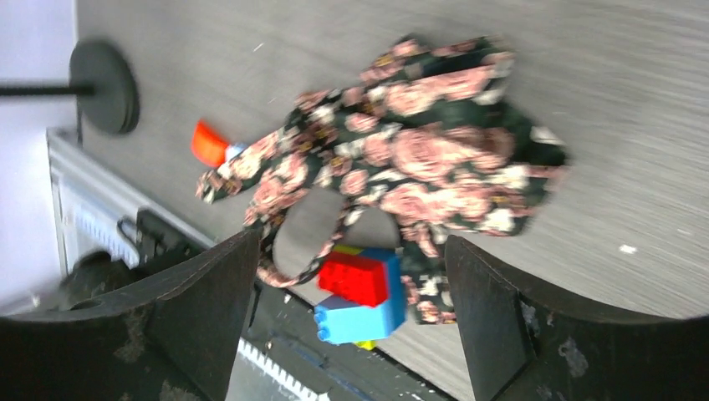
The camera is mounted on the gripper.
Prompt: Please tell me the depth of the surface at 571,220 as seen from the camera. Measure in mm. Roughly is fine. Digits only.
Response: 235

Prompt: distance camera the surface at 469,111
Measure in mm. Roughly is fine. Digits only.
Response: 217

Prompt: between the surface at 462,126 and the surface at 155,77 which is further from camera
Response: surface at 155,77

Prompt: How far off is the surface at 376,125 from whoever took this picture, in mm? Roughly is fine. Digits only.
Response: 242

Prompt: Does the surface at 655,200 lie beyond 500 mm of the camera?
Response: No

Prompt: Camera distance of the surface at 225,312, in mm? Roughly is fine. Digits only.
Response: 115

